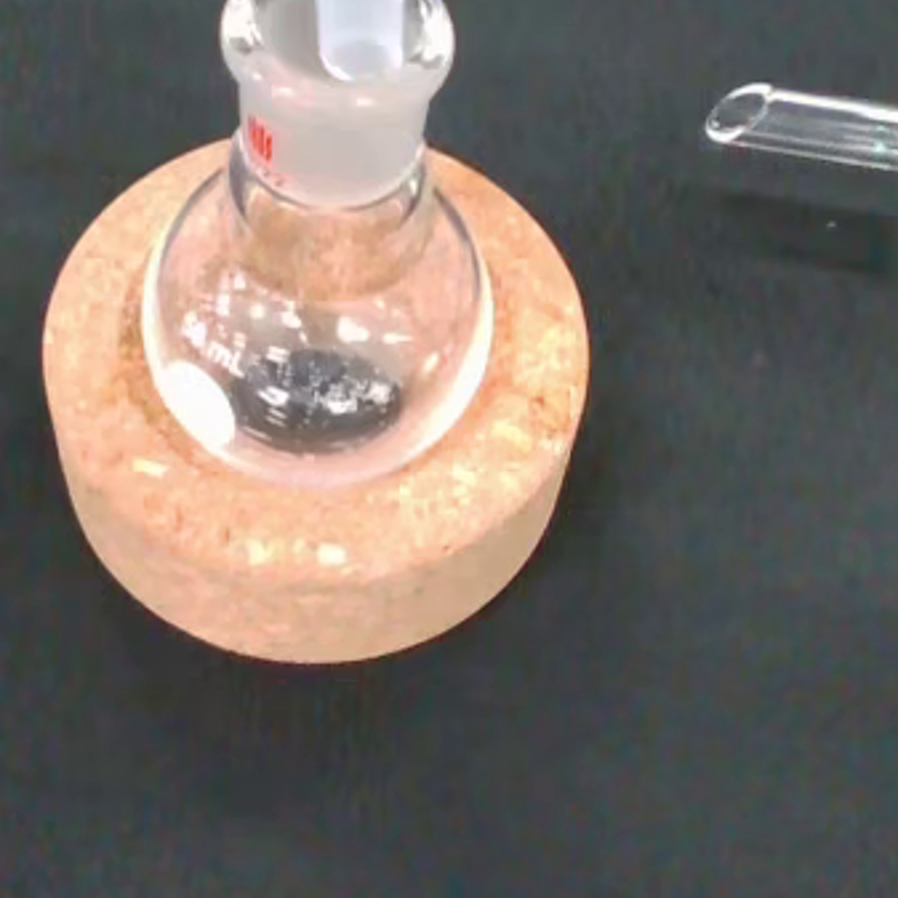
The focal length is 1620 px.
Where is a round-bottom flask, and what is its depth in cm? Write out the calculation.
Pixel: (321, 310)
Edges: (191, 196), (479, 254)
Apparent span = sqrt((479 - 191)**2 + (254 - 196)**2) = 294 px
True span ~ 4.0 cm
Distance from the camera = focal length * true span / apparent span = 1620 * 4.0 / 294 = 22.0 cm
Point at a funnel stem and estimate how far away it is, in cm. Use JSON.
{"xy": [366, 38], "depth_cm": 18.0}
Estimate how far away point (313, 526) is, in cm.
21.7
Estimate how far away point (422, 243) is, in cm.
21.5
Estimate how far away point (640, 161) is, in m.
0.299
